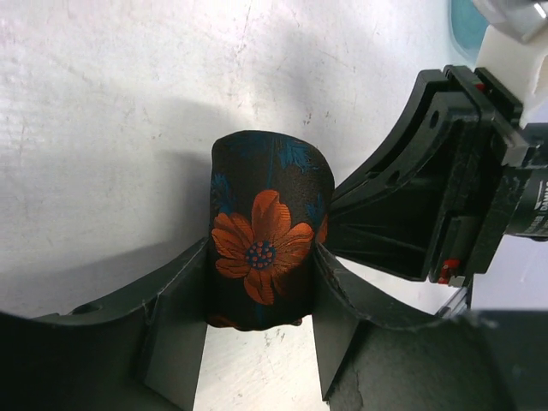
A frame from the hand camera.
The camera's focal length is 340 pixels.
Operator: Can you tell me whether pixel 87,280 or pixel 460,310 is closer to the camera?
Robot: pixel 87,280
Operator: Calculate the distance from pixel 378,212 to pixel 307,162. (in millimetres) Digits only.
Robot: 67
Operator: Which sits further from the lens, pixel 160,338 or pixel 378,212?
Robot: pixel 378,212
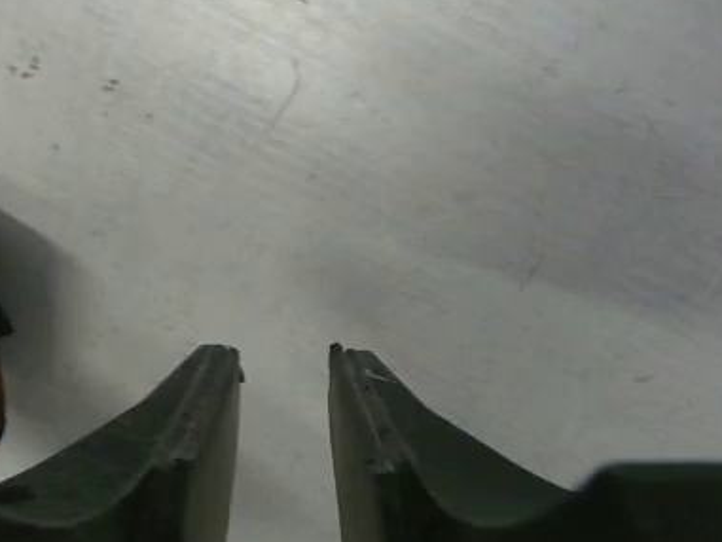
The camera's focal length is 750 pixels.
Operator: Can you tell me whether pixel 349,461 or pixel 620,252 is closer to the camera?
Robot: pixel 349,461
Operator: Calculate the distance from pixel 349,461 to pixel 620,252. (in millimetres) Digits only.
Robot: 83
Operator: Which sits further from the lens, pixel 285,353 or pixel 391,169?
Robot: pixel 285,353
